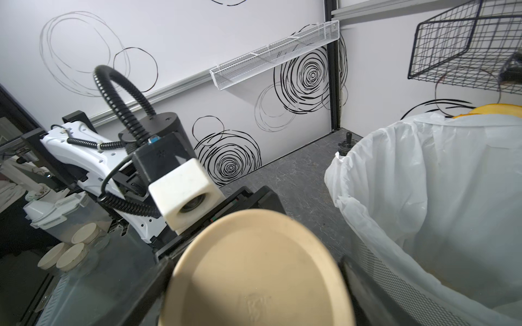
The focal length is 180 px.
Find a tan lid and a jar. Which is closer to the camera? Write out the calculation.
Tan lid: at (256, 273), depth ≈ 8.5 cm
Jar: at (89, 234), depth ≈ 64.6 cm
Comparison: 8.5 < 64.6
Closer: tan lid
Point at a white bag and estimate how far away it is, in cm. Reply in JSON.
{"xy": [425, 186], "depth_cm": 29.9}
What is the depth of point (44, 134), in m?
0.294
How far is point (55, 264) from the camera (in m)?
0.609
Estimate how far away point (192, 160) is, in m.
0.106
